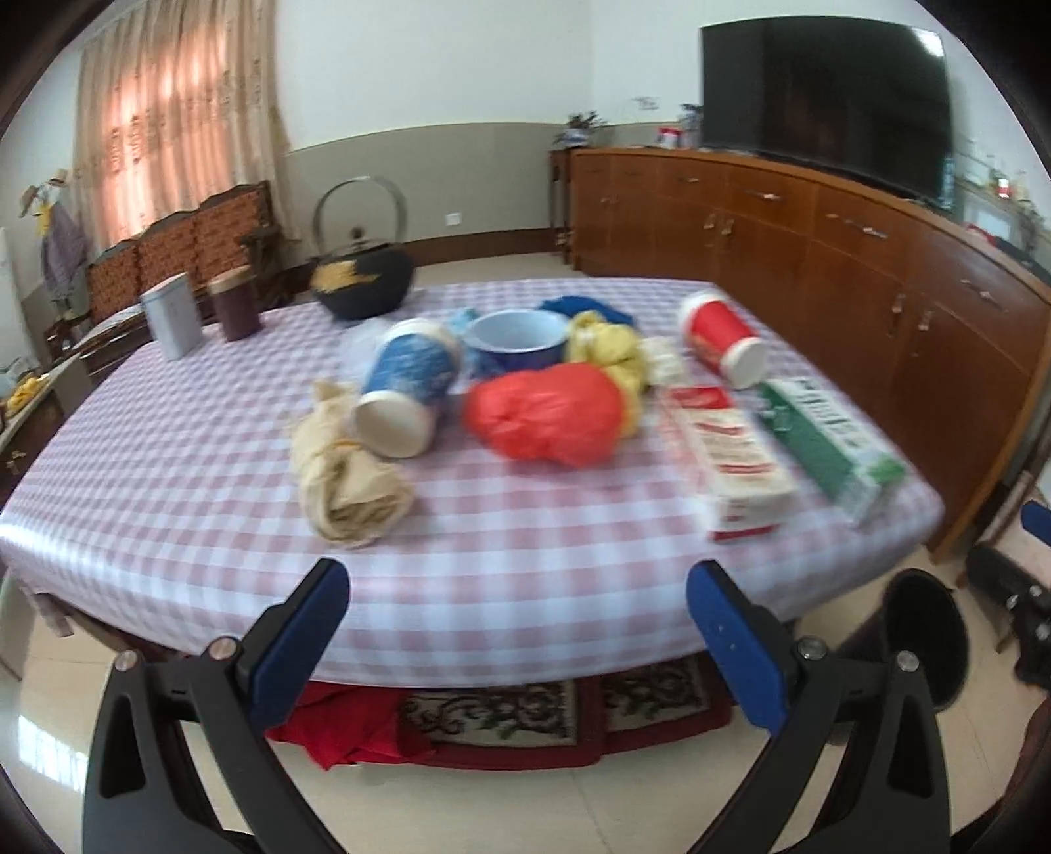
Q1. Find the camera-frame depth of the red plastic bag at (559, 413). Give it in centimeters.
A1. 22.1 cm from the camera.

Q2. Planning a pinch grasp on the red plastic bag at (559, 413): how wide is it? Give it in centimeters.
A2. I'd say 5.6 cm.

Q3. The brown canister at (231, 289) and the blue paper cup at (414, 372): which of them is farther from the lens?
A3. That would be the brown canister.

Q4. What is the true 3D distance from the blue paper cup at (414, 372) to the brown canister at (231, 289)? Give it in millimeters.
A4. About 430 mm, straight-line.

